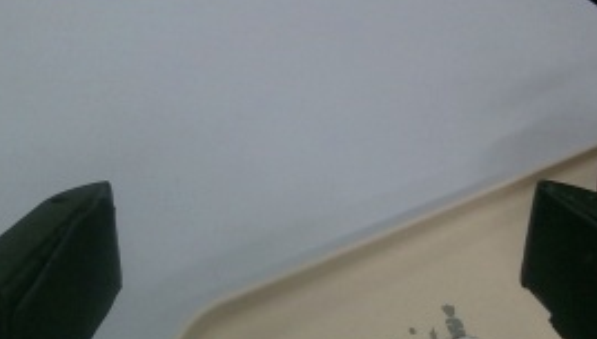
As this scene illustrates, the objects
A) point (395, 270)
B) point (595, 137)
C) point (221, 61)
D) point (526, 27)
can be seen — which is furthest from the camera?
point (526, 27)

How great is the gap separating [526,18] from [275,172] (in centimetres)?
35.0

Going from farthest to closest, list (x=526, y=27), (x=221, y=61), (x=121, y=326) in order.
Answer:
(x=526, y=27) > (x=221, y=61) > (x=121, y=326)

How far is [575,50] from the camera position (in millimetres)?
450

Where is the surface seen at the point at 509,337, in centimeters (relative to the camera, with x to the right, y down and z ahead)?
(9.2, 7.4, 21.4)

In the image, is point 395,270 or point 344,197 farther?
point 344,197

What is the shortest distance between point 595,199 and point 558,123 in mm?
300

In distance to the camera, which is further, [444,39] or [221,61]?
[444,39]

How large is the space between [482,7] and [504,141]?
0.622 ft

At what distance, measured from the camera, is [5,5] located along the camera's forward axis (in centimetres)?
26.5

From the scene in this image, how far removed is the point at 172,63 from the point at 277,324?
0.533ft

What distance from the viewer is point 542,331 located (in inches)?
8.75

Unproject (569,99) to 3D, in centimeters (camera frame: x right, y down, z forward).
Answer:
(20.9, -5.4, 38.4)

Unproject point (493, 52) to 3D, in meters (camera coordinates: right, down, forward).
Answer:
(0.158, -0.095, 0.401)

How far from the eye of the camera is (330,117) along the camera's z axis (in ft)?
0.93

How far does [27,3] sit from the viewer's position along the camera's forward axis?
0.27 metres

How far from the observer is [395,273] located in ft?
0.72

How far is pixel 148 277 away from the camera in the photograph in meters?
0.19

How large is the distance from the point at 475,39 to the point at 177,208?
305mm

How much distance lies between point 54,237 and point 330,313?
0.14 metres

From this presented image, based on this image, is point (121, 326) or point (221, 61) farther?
point (221, 61)

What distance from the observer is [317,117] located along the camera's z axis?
0.920ft

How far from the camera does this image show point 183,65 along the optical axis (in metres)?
0.28
